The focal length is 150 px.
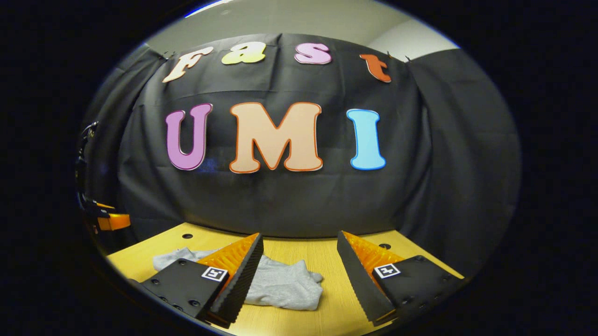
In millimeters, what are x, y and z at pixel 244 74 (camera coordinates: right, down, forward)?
(-260, -517, 522)

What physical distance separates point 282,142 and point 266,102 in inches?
8.08

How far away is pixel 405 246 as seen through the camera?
1.387 ft

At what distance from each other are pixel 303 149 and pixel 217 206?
1.441ft

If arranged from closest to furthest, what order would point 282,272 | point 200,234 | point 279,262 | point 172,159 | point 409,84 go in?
point 282,272, point 279,262, point 172,159, point 200,234, point 409,84

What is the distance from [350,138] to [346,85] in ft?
1.033

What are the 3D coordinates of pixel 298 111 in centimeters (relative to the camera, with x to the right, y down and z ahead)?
(-0.6, -27.0, 55.0)

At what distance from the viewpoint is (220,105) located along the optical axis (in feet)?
1.673

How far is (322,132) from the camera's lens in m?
0.564

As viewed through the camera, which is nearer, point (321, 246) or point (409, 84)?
point (321, 246)

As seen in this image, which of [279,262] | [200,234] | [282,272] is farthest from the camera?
[200,234]

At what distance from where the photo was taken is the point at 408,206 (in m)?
0.572

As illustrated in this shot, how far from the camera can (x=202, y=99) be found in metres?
0.491

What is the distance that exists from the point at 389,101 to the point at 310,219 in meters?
0.780

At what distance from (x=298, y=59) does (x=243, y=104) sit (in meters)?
0.400

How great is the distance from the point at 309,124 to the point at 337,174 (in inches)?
9.60

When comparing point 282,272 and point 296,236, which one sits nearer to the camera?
point 282,272

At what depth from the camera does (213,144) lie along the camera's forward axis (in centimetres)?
51.4

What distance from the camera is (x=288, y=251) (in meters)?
0.504

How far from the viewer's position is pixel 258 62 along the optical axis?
529mm

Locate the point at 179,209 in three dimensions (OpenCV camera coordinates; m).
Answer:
(-0.568, 0.201, 0.517)

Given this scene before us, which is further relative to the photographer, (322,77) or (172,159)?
(322,77)

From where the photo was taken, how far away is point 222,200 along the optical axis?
53.7cm
